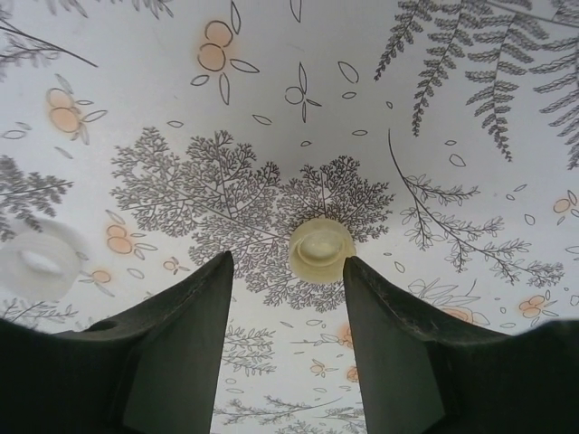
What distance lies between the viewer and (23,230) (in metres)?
0.160

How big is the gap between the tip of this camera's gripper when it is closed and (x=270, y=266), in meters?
0.028

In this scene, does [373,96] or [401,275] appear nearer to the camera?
[373,96]

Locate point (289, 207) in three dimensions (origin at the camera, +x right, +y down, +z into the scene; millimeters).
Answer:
(-1, -4, 157)

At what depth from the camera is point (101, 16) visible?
11.5cm

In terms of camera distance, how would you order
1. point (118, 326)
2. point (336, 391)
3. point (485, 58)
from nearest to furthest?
point (118, 326), point (485, 58), point (336, 391)

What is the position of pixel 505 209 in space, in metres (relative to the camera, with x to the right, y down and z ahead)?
(0.097, -0.003, 0.161)

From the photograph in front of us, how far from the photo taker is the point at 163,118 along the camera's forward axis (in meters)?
0.134

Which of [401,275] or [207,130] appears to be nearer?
[207,130]

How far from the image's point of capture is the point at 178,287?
10.3 cm

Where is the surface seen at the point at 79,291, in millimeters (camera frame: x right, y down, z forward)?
(-109, 39, 181)

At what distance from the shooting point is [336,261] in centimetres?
16.4

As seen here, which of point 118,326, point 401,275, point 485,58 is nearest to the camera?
point 118,326

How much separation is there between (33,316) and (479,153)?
236 mm

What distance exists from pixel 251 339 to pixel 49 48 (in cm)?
16.5

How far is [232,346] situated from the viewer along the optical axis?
0.684 feet

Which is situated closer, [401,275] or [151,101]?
[151,101]

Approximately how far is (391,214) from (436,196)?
0.068 feet

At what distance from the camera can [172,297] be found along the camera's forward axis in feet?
0.313

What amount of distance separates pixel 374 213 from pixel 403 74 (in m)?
0.060

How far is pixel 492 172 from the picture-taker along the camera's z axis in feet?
0.493

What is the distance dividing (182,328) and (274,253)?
9.2 cm

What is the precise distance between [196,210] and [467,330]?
0.385 feet

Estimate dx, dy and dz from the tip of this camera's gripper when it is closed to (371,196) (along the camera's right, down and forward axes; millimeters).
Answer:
(37, -27, 6)

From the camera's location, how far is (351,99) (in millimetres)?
132

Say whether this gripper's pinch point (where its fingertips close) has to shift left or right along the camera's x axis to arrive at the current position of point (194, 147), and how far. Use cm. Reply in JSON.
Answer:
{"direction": "left", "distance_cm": 3.7}

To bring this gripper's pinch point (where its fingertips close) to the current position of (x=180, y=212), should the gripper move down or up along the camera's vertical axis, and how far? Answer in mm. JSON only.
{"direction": "up", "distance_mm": 20}
